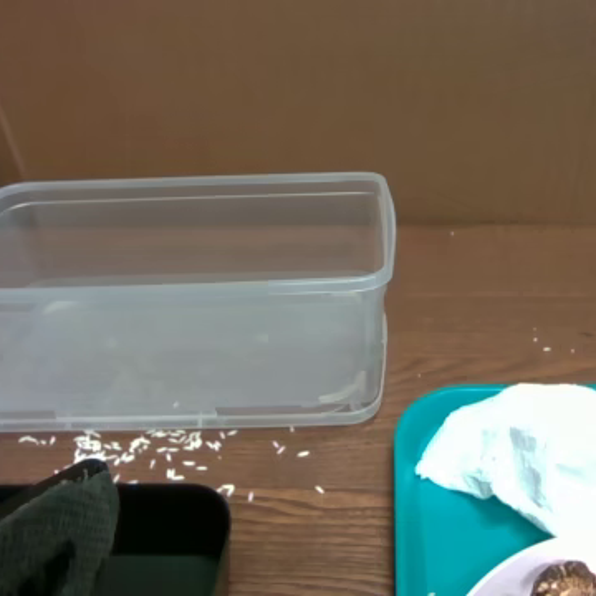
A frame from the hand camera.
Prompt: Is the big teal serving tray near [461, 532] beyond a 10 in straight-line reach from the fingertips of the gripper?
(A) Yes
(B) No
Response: B

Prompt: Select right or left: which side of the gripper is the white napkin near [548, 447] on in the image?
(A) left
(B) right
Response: B

